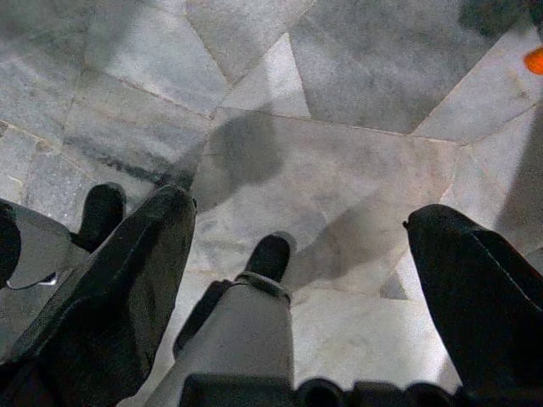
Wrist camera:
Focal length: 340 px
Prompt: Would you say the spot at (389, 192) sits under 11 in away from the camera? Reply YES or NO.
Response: NO

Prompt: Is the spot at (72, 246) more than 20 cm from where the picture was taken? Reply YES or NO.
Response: YES

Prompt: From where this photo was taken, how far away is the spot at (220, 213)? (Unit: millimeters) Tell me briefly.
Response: From where the picture was taken, the spot at (220, 213) is about 651 mm away.

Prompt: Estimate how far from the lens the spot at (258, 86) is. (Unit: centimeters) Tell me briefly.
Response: The camera sees the spot at (258, 86) at a depth of 64.6 cm.

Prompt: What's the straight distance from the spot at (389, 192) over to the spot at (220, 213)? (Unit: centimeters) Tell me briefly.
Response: The distance separating the spot at (389, 192) and the spot at (220, 213) is roughly 32.1 cm.

